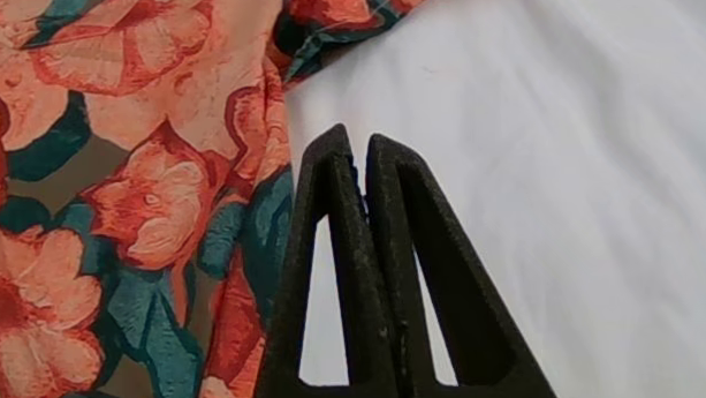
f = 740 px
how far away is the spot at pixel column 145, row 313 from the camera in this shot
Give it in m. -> The spot at pixel column 145, row 313 sits about 0.305 meters away.
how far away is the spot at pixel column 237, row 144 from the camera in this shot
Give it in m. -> The spot at pixel column 237, row 144 sits about 0.341 meters away.
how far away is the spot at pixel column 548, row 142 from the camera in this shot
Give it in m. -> The spot at pixel column 548, row 142 sits about 0.360 meters away.
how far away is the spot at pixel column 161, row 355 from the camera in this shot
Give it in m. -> The spot at pixel column 161, row 355 sits about 0.294 meters away.
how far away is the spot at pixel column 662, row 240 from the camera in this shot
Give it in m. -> The spot at pixel column 662, row 240 sits about 0.333 meters away.
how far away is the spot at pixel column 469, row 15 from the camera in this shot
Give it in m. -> The spot at pixel column 469, row 15 sits about 0.401 meters away.
